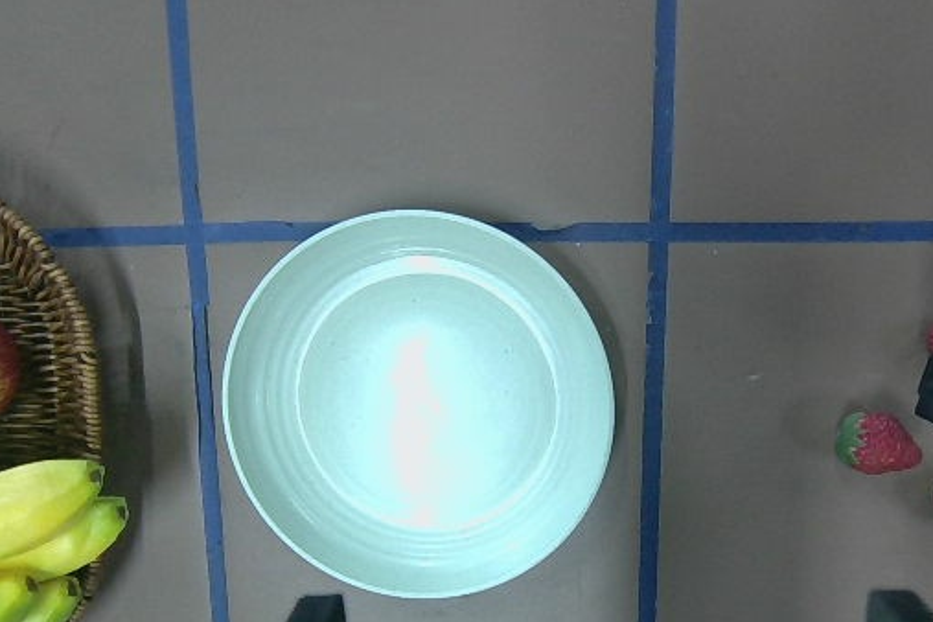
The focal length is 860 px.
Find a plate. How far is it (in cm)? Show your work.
Location: (420, 391)
Opposite edges: (223, 403), (613, 403)
Size in the image = 613 - 223 = 390 px
True size ≈ 19.5 cm
Depth = focal length · true size / size in the image = 860 · 19.5 / 390 = 43.0 cm
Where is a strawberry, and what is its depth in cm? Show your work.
Location: (873, 442)
Opposite edges: (878, 413), (878, 473)
Size in the image = 473 - 413 = 60 px
True size ≈ 2.9 cm
Depth = focal length · true size / size in the image = 860 · 2.9 / 60 = 41.6 cm
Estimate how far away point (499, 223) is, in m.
0.430
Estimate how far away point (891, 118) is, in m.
0.410
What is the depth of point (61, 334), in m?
0.441
